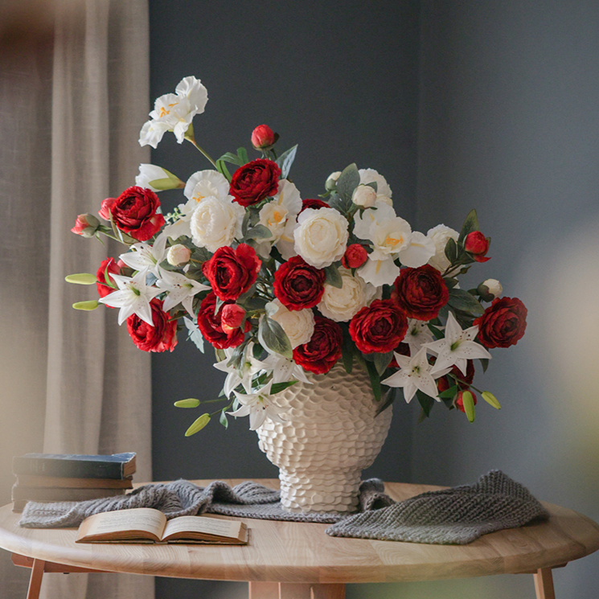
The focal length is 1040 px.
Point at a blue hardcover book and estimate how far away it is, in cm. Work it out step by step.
Location: (75, 465)
Edge pixels: (13, 465), (133, 466)
Apparent size = sqrt((133 - 13)^2 + (466 - 465)^2) = 120 px
Actual size: about 20.5 cm
Distance from the camera = focal length * actual size / apparent size = 1040 * 20.5 / 120 = 177.7 cm
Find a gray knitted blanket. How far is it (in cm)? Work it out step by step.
Location: (369, 523)
Edge pixels: (27, 506), (546, 514)
Apparent size = sqrt((546 - 27)^2 + (514 - 506)^2) = 519 px
Actual size: about 82.2 cm
Distance from the camera = focal length * actual size / apparent size = 1040 * 82.2 / 519 = 164.7 cm
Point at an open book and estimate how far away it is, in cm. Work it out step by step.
Location: (159, 528)
Edge pixels: (79, 527), (246, 531)
Apparent size = sqrt((246 - 79)^2 + (531 - 527)^2) = 167 px
Actual size: about 24.7 cm
Distance from the camera = focal length * actual size / apparent size = 1040 * 24.7 / 167 = 153.8 cm
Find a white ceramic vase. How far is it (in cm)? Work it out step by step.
Location: (325, 440)
Edge pixels: (301, 510), (355, 364)
Apparent size = sqrt((355 - 301)^2 + (510 - 364)^2) = 156 px
Actual size: about 25.0 cm
Distance from the camera = focal length * actual size / apparent size = 1040 * 25.0 / 156 = 166.7 cm
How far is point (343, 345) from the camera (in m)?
1.628
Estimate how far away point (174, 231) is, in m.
1.602
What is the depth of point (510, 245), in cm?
218.9
